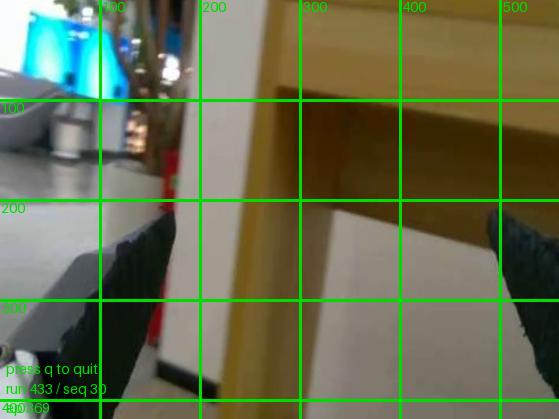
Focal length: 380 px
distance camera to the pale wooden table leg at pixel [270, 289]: 561 mm
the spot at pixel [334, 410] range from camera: 1087 mm
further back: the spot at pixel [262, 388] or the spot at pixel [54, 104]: the spot at pixel [54, 104]
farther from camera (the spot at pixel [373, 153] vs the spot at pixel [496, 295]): the spot at pixel [496, 295]
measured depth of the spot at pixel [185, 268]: 1295 mm
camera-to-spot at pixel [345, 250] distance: 1052 mm
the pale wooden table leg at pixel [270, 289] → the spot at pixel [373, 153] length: 310 mm
